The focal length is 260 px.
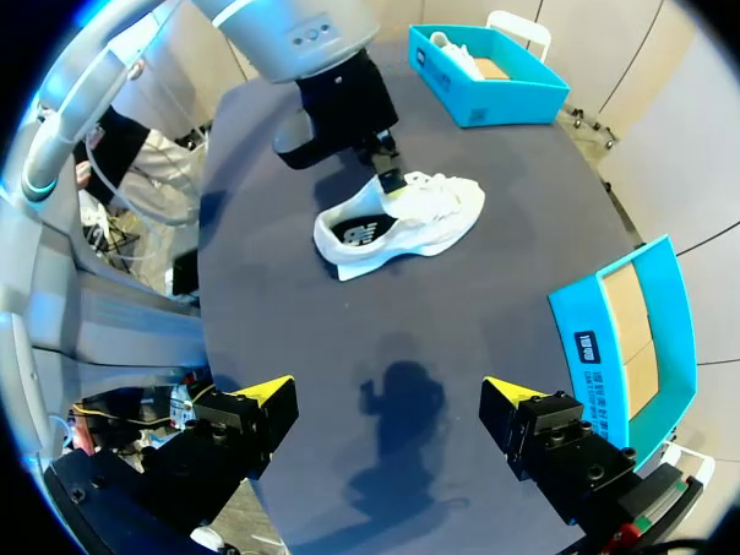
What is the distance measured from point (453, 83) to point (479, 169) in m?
0.213

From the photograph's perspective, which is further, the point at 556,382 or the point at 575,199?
the point at 575,199

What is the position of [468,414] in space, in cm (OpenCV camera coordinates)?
(15.5, 21.9, 34.8)

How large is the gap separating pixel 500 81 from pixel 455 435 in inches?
26.25

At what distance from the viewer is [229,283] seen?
0.455 metres

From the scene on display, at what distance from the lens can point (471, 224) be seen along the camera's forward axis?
15.57 inches

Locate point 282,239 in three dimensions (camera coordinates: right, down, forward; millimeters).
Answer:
(-165, -72, 463)

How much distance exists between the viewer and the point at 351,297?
1.378 ft

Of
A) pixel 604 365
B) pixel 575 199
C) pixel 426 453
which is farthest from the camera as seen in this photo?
pixel 575 199

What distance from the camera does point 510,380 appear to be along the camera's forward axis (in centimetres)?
35.4

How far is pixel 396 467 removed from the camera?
33.8cm

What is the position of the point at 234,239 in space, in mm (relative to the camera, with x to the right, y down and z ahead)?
(-281, -80, 479)

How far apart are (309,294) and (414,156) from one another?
34.1 centimetres

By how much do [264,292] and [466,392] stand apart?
386 mm

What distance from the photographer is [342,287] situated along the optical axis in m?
0.426

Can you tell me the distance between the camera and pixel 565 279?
383 millimetres

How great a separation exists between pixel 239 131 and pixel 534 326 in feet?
2.786

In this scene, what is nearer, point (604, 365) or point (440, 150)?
point (604, 365)

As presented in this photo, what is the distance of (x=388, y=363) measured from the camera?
15.20 inches

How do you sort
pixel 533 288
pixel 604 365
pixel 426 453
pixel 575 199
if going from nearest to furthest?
pixel 604 365
pixel 426 453
pixel 533 288
pixel 575 199

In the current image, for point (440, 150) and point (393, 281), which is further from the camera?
point (440, 150)

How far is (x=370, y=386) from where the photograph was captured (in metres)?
0.380

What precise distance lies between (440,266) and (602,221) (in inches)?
16.84
